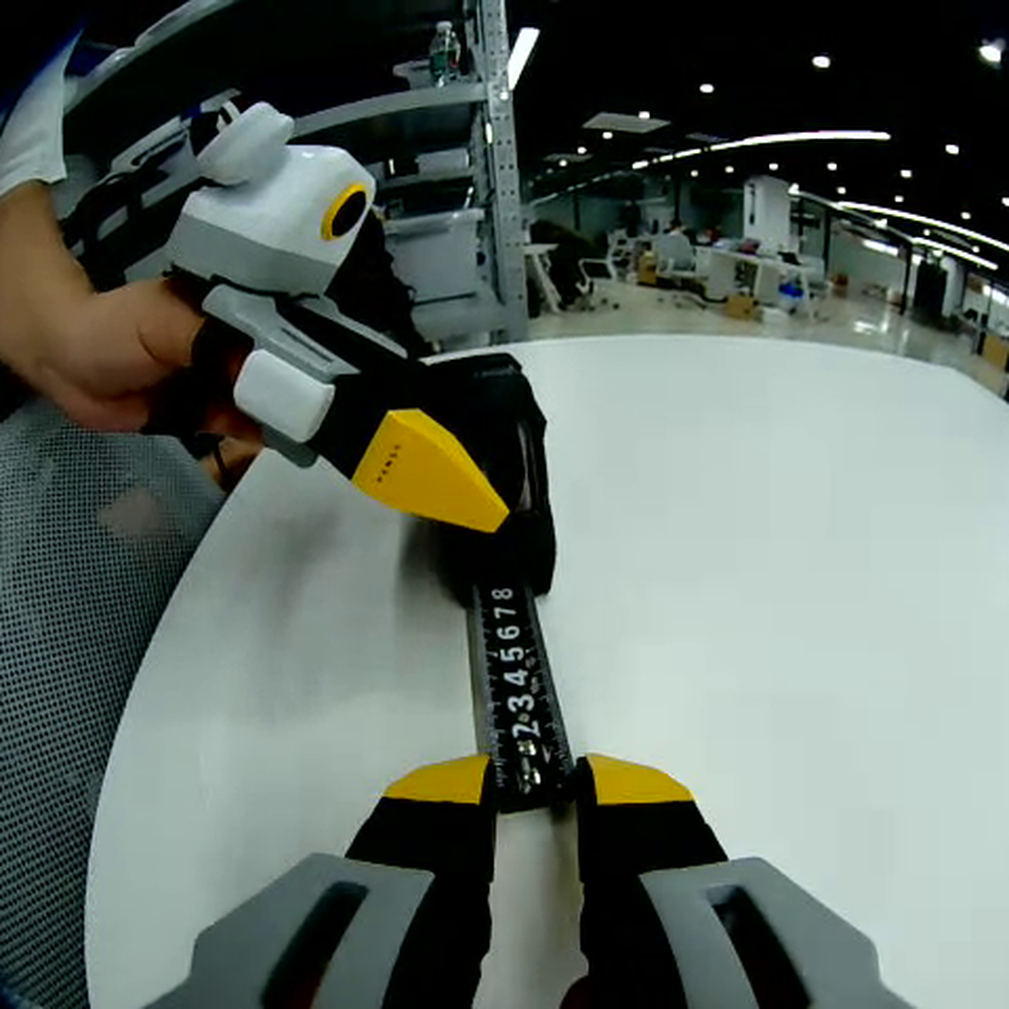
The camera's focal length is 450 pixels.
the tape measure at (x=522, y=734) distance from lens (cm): 11.3
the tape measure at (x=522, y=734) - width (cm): 2.5
